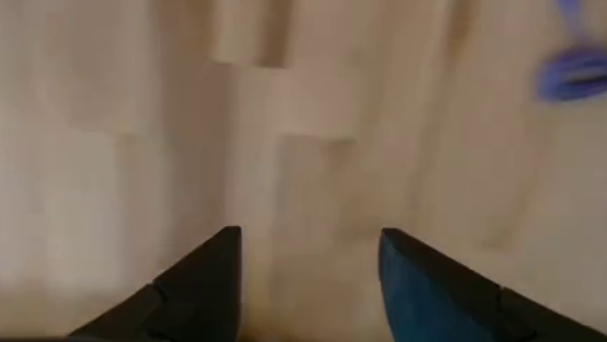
The spot at pixel 544,98 — depth? It's about 29.4 cm away.
how far is it the spot at pixel 544,98 to the spot at pixel 377,184 About 11.7 cm apart.
The spot at pixel 592,311 — depth? Close to 36.5 cm.
